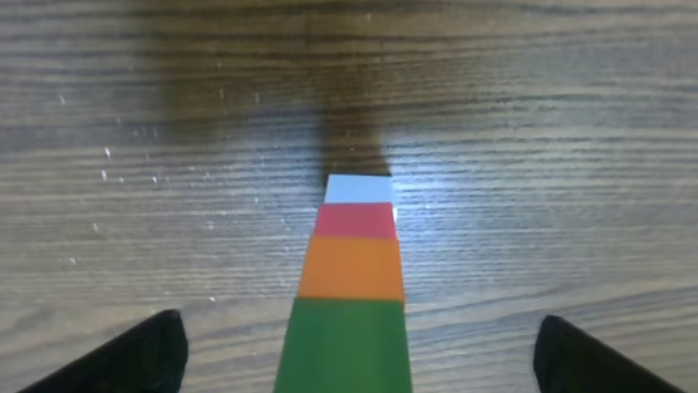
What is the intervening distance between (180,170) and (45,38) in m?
0.06

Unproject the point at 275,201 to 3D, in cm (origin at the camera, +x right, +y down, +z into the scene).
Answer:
(-3.0, 0.2, 17.2)

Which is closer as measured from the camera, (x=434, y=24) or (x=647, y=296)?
(x=434, y=24)

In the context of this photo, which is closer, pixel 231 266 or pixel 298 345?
pixel 298 345

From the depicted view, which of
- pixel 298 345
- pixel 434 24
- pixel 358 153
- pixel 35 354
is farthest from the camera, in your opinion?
pixel 35 354

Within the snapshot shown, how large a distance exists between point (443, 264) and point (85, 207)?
157 millimetres

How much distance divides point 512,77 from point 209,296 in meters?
0.16

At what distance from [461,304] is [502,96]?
0.10 m

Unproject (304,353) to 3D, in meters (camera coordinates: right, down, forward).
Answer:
(-0.009, 0.031, 0.081)

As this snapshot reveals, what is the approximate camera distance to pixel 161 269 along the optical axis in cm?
19.0

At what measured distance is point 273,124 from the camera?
157 millimetres

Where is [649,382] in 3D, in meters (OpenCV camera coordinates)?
(0.051, 0.031, 0.067)

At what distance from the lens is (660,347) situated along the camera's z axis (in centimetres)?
20.5

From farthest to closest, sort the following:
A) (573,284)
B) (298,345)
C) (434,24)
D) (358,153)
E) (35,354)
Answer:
(35,354) > (573,284) > (358,153) > (434,24) > (298,345)

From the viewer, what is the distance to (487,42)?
0.14 m

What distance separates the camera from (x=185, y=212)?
17.6 cm

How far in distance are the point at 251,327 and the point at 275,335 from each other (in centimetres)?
1.3

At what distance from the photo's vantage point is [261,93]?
15.2 centimetres

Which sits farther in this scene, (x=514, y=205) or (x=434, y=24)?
(x=514, y=205)

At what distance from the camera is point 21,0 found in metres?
0.14

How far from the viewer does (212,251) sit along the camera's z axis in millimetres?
185

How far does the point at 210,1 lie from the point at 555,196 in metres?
0.15

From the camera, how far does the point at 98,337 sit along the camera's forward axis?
211mm
